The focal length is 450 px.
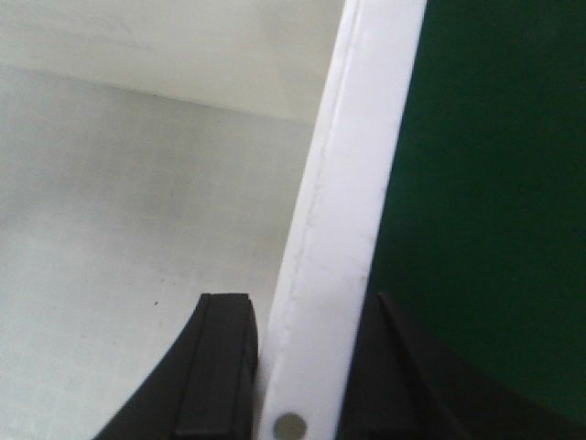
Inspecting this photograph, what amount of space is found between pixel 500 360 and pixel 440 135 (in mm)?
175

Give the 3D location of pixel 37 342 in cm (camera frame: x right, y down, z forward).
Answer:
(-17.9, 9.6, 31.7)

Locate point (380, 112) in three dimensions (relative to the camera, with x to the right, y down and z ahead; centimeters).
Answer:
(2.0, -2.2, 10.8)

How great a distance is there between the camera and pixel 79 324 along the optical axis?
0.306 m

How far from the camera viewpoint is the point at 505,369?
0.325m

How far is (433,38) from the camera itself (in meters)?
0.383

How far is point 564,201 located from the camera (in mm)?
344

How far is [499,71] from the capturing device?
0.371m

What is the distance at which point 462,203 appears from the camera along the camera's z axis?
35.1cm

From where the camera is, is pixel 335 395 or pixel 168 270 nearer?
pixel 335 395

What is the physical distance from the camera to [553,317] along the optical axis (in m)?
0.327

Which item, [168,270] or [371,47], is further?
[168,270]

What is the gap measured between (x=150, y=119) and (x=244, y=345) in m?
0.275

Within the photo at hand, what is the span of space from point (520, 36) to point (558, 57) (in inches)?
1.34

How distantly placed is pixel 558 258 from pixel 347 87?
0.297 meters

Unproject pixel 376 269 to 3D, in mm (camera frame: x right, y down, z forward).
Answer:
(62, 49, 344)

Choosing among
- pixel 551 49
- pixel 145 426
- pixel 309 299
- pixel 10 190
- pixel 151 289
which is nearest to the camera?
pixel 145 426

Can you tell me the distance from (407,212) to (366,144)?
259 mm

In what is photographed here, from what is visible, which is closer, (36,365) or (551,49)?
(36,365)

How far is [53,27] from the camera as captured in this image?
0.264 m

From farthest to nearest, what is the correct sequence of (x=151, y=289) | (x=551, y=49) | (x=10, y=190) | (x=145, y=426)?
(x=551, y=49), (x=10, y=190), (x=151, y=289), (x=145, y=426)

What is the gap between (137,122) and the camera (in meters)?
0.329
